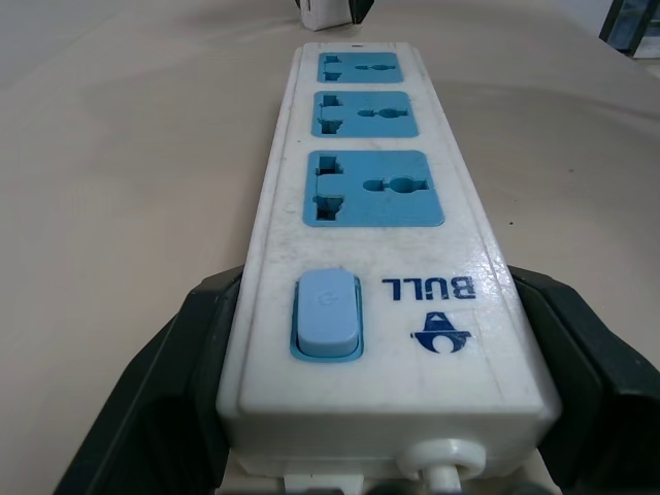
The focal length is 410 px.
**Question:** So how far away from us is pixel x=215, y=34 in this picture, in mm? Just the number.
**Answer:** 302

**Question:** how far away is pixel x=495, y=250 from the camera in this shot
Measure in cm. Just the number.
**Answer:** 8.5

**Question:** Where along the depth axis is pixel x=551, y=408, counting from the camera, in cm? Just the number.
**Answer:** 6.2

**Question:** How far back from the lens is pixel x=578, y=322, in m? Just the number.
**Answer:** 0.067

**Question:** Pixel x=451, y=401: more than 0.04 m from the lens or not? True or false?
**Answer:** True

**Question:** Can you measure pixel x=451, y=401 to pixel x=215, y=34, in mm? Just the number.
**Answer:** 320

